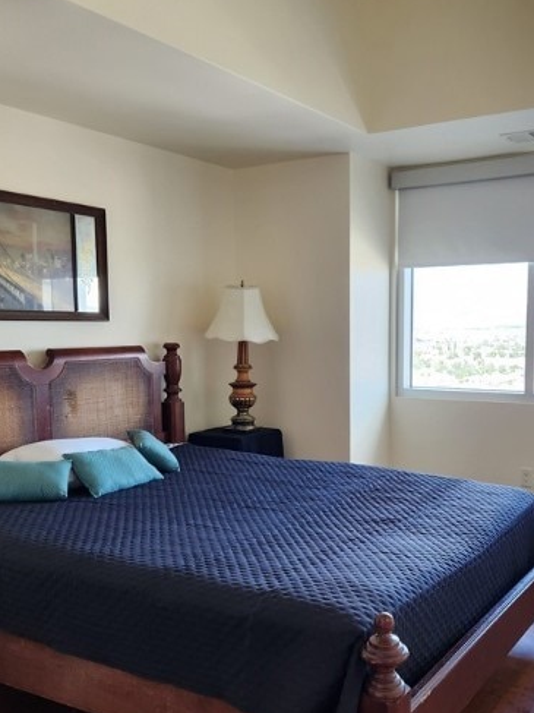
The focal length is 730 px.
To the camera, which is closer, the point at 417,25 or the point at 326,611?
the point at 326,611

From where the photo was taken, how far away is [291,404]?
4.57 meters

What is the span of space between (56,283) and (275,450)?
160 centimetres

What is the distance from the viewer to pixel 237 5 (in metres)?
3.09

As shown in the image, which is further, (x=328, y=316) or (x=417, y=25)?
(x=328, y=316)

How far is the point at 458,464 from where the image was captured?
4.45 meters

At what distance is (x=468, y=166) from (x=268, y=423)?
198 centimetres

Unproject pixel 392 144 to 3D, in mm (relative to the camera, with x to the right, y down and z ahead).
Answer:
(695, -1158, 4051)

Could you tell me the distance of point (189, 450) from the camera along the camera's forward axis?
3.97 m

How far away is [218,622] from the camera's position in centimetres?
188

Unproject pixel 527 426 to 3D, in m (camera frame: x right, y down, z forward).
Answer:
(1.54, 0.41, 4.19)

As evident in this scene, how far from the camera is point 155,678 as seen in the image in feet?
6.52

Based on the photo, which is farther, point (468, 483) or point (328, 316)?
point (328, 316)

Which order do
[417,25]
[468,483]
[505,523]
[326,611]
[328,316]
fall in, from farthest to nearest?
1. [328,316]
2. [417,25]
3. [468,483]
4. [505,523]
5. [326,611]

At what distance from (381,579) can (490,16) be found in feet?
9.06

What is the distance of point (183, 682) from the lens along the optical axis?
6.34 feet

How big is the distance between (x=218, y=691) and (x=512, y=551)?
49.7 inches

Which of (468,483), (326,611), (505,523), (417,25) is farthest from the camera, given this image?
(417,25)

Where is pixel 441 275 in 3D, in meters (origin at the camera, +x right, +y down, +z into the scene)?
(1.10, -0.51, 4.60)

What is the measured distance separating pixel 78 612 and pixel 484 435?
2893mm

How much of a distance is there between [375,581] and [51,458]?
66.1 inches

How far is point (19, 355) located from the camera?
3.45 metres

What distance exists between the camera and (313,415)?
4481 mm
